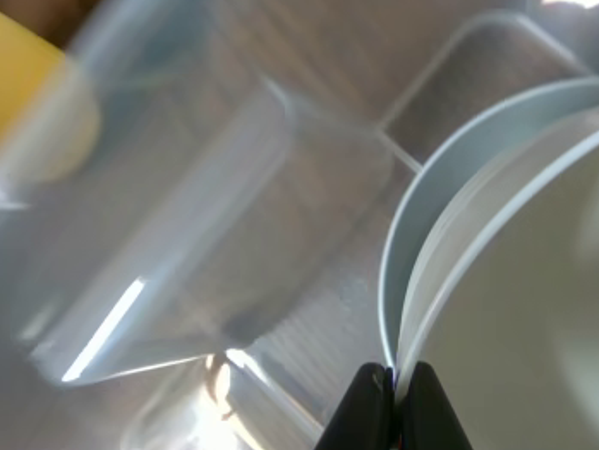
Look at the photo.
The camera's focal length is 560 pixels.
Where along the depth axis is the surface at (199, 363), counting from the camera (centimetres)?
24.1 cm
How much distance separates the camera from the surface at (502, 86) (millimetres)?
200 mm
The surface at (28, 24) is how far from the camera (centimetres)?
27.0 cm
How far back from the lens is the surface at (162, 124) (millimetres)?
247 mm
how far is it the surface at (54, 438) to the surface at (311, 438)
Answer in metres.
0.117 m
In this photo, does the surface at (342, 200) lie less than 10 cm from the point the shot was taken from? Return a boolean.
false
